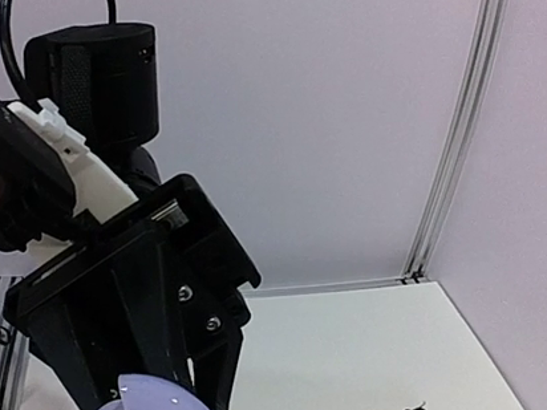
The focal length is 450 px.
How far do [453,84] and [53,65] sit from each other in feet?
2.113

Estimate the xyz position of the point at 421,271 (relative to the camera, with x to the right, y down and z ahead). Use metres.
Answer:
(0.293, 0.131, 0.860)

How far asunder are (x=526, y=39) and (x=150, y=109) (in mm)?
585

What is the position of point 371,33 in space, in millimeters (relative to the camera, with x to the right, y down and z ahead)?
(141, -245, 608)

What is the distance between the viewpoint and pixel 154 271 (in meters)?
0.145

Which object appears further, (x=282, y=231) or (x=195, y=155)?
(x=282, y=231)

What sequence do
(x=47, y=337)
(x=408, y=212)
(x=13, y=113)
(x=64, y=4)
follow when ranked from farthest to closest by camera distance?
(x=408, y=212)
(x=64, y=4)
(x=47, y=337)
(x=13, y=113)

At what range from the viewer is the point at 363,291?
77.1 cm

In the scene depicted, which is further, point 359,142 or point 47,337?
point 359,142

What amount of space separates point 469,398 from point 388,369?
13.2 centimetres

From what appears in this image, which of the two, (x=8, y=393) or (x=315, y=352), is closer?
(x=8, y=393)

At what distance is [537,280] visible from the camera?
0.569 m

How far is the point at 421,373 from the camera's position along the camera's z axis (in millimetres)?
618

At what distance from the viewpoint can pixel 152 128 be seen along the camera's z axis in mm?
226

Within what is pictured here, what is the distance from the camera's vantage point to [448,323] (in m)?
0.716

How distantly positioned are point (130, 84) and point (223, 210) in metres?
0.506

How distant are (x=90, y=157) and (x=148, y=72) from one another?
76 millimetres

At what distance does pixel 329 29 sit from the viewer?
59.2 cm

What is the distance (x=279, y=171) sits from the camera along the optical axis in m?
0.694

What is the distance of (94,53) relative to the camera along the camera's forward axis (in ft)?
0.628

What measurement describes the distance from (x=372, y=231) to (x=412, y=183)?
0.369 feet

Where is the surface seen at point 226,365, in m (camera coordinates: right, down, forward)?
(-0.018, 0.061, 0.163)

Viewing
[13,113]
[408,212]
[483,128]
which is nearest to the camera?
[13,113]
